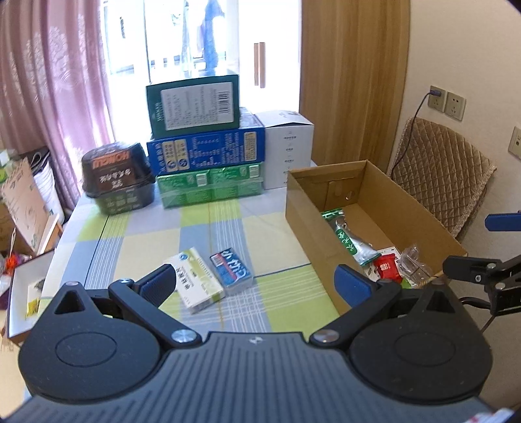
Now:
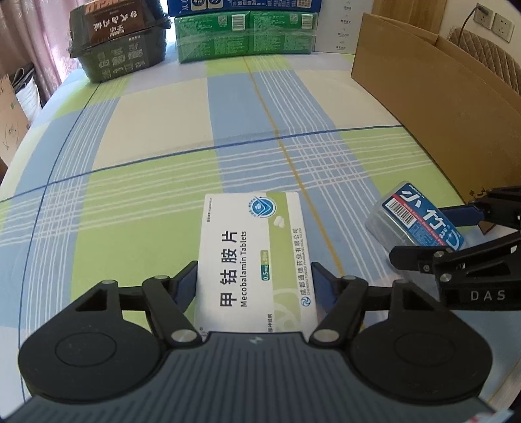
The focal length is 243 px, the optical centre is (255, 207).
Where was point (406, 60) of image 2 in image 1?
[308, 218]
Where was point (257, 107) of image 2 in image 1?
[207, 260]
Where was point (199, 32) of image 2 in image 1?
[175, 188]
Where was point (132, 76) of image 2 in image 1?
[131, 215]
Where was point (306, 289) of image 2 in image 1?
hidden
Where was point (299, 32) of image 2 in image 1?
[248, 181]
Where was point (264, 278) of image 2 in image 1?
hidden
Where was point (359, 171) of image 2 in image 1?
[260, 307]
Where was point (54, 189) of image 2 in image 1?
hidden
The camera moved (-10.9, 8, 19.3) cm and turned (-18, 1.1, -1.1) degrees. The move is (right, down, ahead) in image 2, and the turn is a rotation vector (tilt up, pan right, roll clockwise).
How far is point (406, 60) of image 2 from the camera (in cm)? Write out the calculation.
Match in image 1: (308, 218)
Lens distortion: too large to triangulate
Depth ≈ 23.0 cm
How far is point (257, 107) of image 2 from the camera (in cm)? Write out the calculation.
Match in image 1: (207, 260)
Lens distortion: too large to triangulate
Depth ≈ 29.2 cm
